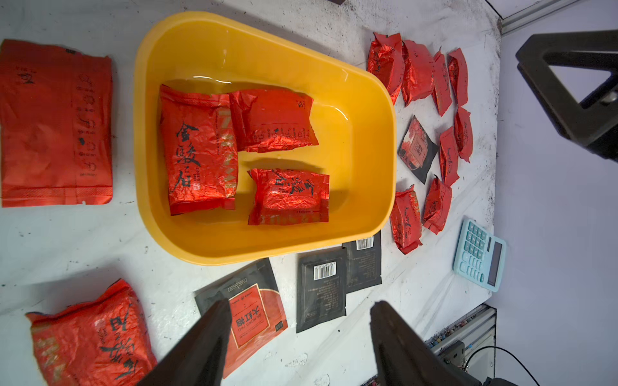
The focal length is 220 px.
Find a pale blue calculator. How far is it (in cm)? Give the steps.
Pixel: (481, 250)
Edges: (474, 282), (486, 231)
Size in the image = sqrt((486 - 474)^2 + (282 - 231)^2) = 52 px
Physical size ≈ 11.7 cm
Depth = focal length * physical size / size in the image = 220 * 11.7 / 52 = 49.5 cm
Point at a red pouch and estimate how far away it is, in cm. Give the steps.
Pixel: (54, 82)
Edges: (55, 46), (56, 204)
Size in the image = sqrt((56 - 55)^2 + (204 - 46)^2) = 158 px
Physical size ≈ 10.4 cm
Depth = focal length * physical size / size in the image = 220 * 10.4 / 158 = 14.5 cm
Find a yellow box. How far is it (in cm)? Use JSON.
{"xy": [200, 52], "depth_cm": 17.2}
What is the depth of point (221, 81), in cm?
20.9
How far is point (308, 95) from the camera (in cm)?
25.5
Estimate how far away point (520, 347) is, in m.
0.576
